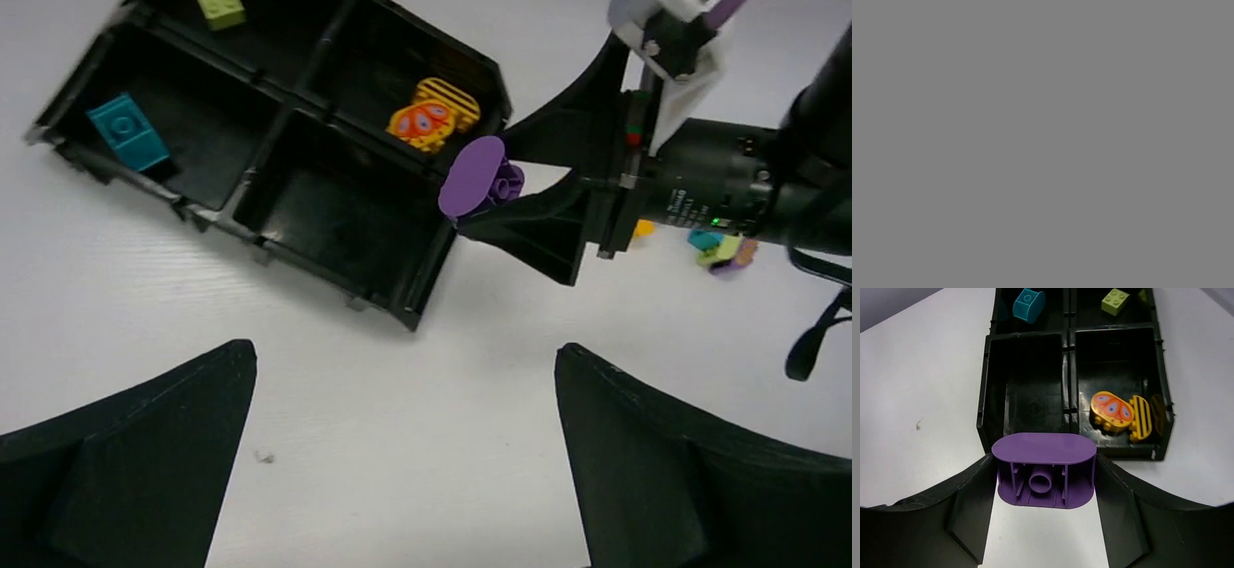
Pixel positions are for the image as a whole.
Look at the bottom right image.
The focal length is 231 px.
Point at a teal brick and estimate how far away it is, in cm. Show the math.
Position in the image: (1028, 302)
Endpoints: (1016, 297), (1042, 310)
Size in the image = sqrt((1042 - 1016)^2 + (310 - 297)^2) = 29 px
Real size: about 5.1 cm
Distance from the camera = focal length * real size / size in the image = 231 * 5.1 / 29 = 40.6 cm
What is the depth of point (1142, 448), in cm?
29.1
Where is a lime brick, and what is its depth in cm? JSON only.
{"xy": [1115, 300], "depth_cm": 39.5}
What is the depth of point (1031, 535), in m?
0.318
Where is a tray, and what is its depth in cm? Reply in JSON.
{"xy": [984, 404], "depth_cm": 30.3}
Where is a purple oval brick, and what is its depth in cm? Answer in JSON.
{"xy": [1044, 469], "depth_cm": 11.9}
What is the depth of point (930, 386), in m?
0.423
